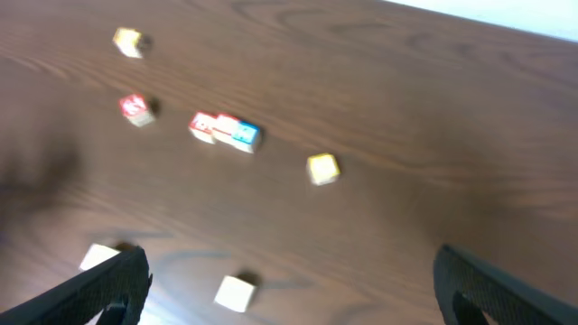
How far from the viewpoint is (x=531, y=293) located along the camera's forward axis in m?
0.063

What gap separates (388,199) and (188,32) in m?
0.450

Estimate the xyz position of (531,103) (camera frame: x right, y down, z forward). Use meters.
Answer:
(0.397, -0.094, 0.470)

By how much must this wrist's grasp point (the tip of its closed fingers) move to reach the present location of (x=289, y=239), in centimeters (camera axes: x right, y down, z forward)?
(0.4, 6.9, 29.4)

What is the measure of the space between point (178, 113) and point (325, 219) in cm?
28.2

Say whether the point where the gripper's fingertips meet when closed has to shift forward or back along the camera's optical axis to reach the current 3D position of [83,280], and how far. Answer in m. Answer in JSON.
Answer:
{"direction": "back", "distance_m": 0.025}

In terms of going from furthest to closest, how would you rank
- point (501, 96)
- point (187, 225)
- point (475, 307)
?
point (501, 96), point (187, 225), point (475, 307)

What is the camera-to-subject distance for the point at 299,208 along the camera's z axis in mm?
405

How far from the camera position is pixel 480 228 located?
39.1 cm

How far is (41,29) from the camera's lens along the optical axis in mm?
538

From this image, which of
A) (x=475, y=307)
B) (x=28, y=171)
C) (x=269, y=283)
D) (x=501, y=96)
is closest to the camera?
(x=475, y=307)

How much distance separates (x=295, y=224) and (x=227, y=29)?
377mm

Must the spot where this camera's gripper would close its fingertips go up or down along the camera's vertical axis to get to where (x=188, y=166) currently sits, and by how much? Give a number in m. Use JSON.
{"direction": "up", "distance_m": 0.027}

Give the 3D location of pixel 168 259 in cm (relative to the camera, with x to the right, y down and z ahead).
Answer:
(-15.3, 12.8, 37.9)

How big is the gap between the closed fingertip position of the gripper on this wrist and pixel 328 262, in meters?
0.303

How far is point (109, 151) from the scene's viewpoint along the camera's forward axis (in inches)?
17.33

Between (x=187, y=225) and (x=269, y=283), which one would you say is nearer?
(x=269, y=283)

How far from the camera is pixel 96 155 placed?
43.7cm

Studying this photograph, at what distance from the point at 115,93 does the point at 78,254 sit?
255mm

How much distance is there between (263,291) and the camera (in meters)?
0.364

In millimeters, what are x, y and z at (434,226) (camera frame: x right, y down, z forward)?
(201, 88, 394)

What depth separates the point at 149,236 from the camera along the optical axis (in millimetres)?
391

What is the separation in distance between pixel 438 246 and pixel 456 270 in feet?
1.137

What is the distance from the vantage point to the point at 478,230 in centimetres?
39.1

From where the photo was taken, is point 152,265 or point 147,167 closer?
point 152,265

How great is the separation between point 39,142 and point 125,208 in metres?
0.187
